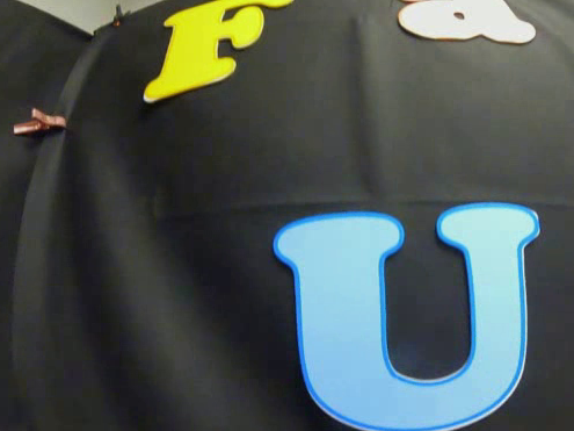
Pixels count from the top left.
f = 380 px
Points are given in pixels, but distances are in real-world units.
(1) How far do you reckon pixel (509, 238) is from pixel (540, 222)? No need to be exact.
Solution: roughly 2 inches
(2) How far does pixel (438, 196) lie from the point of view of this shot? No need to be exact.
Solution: roughly 17 inches
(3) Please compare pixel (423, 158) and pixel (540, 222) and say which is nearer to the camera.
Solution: pixel (540, 222)
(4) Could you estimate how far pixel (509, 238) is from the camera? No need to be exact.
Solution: roughly 15 inches
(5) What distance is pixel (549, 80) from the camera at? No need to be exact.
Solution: roughly 17 inches
